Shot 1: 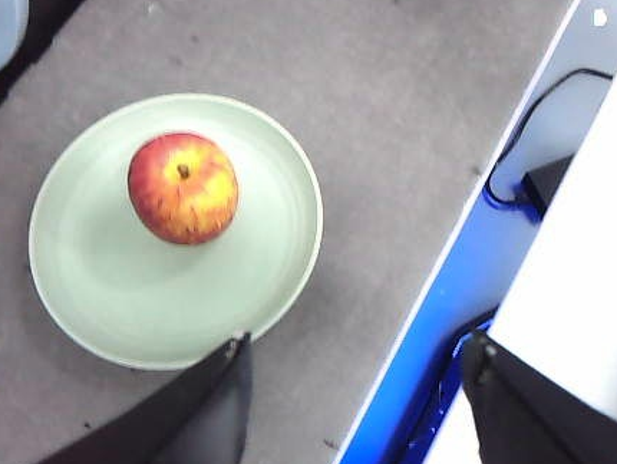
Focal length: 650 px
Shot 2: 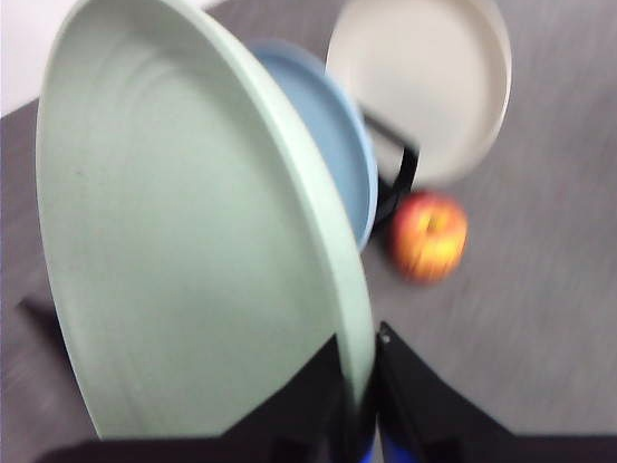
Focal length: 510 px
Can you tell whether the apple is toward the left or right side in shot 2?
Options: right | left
right
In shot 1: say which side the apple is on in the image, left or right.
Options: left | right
left
